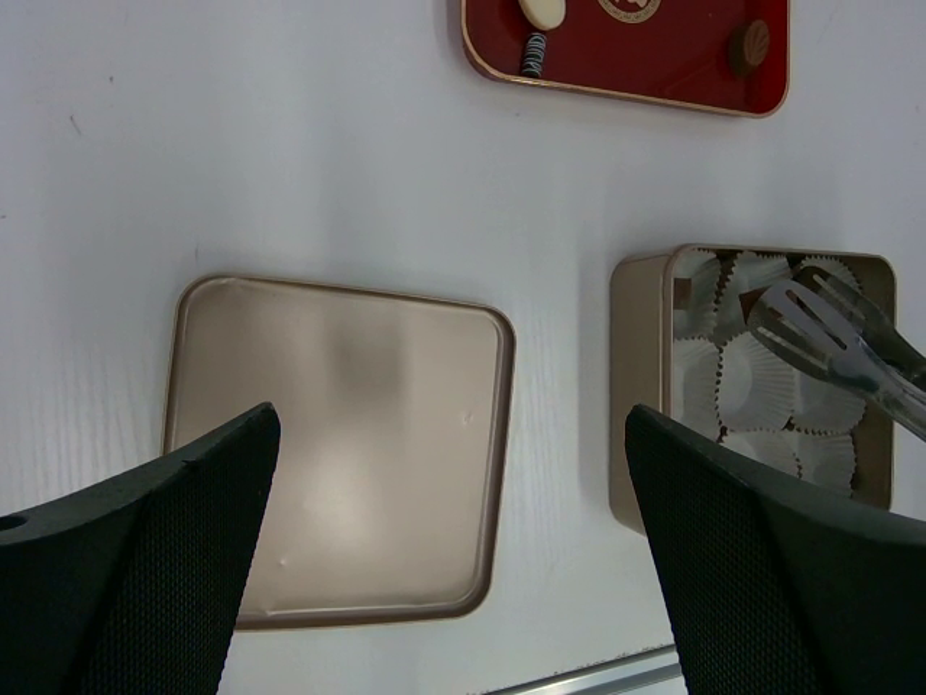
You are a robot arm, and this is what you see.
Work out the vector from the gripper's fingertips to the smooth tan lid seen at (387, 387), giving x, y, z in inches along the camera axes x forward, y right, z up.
7.0, -1.6, -0.1
